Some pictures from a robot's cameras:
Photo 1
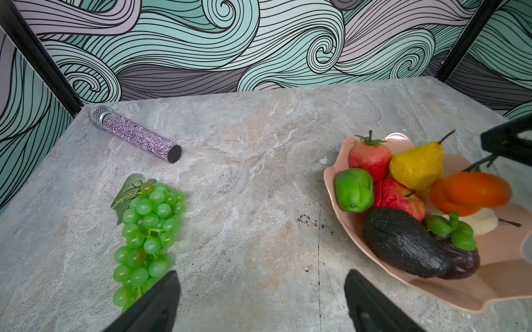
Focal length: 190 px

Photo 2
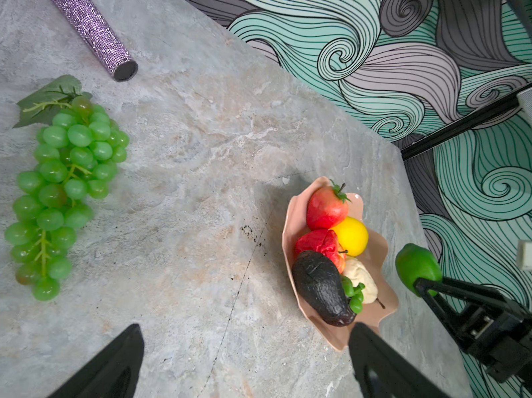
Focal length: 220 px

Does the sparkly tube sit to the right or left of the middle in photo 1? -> left
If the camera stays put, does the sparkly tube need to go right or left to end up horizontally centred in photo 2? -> right
